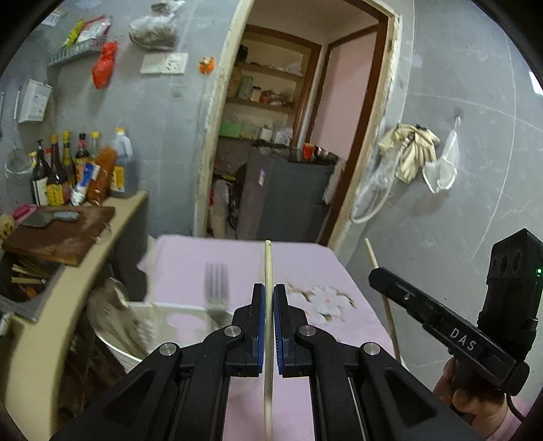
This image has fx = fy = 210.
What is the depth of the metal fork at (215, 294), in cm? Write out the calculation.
Real size ≈ 4.7 cm
Endpoints: (205, 295), (229, 294)
Size in pixels = √((229 - 205)² + (295 - 294)²) = 24 px
Distance = focal length × real size / size in pixels = 210 × 4.7 / 24 = 41.1 cm
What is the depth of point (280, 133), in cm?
183.6
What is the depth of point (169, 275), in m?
0.386
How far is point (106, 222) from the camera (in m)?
0.446
